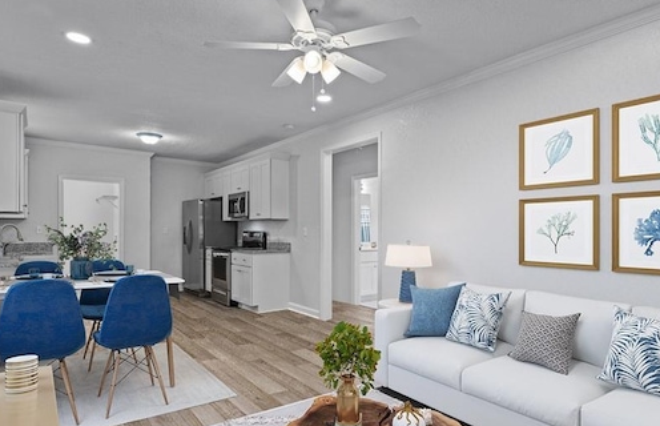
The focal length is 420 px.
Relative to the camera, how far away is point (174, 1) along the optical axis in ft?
8.52

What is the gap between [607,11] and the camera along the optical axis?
9.06 ft

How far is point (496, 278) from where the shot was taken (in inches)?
140

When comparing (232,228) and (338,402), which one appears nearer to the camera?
(338,402)

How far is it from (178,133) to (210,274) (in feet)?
8.11

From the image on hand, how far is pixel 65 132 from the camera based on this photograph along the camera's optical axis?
19.6ft

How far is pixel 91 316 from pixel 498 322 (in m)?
3.24

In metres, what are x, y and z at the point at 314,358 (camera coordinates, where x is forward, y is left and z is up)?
(4.01, 0.15, -1.40)

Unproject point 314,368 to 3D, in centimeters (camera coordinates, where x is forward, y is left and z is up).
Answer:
(377, 14, -140)

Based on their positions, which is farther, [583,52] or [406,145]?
[406,145]

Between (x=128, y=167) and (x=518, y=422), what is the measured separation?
6.95m

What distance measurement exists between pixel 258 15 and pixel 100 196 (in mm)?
5643

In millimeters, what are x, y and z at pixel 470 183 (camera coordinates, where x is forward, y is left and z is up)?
(3812, -1251, 265)

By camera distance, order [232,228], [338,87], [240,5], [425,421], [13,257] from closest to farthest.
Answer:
[425,421] < [240,5] < [338,87] < [13,257] < [232,228]

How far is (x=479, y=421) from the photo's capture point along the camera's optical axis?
2512 mm

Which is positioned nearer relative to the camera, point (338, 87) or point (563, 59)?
point (563, 59)

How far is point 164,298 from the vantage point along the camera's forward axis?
3.04m

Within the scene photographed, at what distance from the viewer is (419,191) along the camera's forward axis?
169 inches

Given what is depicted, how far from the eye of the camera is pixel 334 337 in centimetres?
191

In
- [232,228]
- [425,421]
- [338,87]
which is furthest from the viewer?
[232,228]

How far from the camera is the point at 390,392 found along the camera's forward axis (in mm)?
3179

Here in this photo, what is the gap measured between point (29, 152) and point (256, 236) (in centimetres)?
366

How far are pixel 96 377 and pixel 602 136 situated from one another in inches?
171
